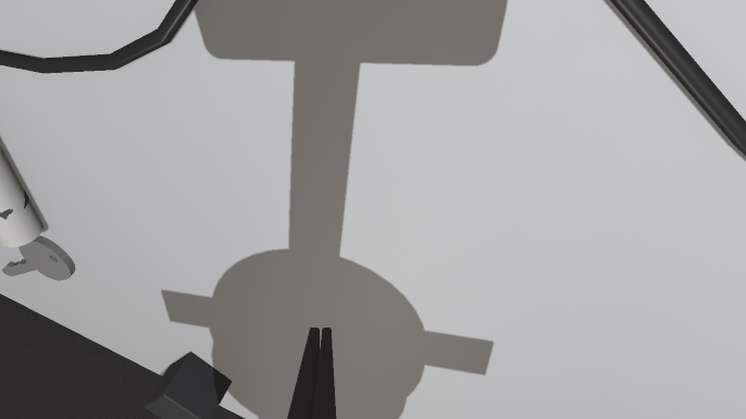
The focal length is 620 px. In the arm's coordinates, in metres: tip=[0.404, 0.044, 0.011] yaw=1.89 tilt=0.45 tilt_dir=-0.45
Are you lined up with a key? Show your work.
Key: at (42, 260)
Spot straight below the gripper: (371, 234)
Error right in the picture: about -0.155 m
Error up in the picture: about -0.064 m
Picture right, in the arm's axes = (cos(yaw), sin(yaw)) = (cos(1.89), sin(1.89)) = (-0.314, 0.949)
Picture up, in the arm's axes = (-sin(yaw), cos(yaw)) = (-0.949, -0.314)
Move = error right * picture right + error up * picture up = -0.155 * (-0.314, 0.949) + (-0.064) * (-0.949, -0.314) = (0.109, -0.127) m
Goal = tip + move = (0.404, 0.044) + (0.109, -0.127) = (0.513, -0.083) m
Distance to move = sqrt(0.109^2 + (-0.127)^2) = 0.167 m
Lined up (within 0.02 m)? 0.167 >= 0.02, so no
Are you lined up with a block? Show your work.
Block: at (188, 393)
Spot straight below the gripper: (371, 234)
Error right in the picture: about -0.082 m
Error up in the picture: about -0.115 m
Picture right, in the arm's axes = (cos(yaw), sin(yaw)) = (cos(1.89), sin(1.89)) = (-0.314, 0.949)
Picture up, in the arm's axes = (-sin(yaw), cos(yaw)) = (-0.949, -0.314)
Move = error right * picture right + error up * picture up = -0.082 * (-0.314, 0.949) + (-0.115) * (-0.949, -0.314) = (0.135, -0.042) m
Goal = tip + move = (0.404, 0.044) + (0.135, -0.042) = (0.539, 0.002) m
Distance to move = sqrt(0.135^2 + (-0.042)^2) = 0.141 m
Lined up (within 0.02 m)? 0.141 >= 0.02, so no
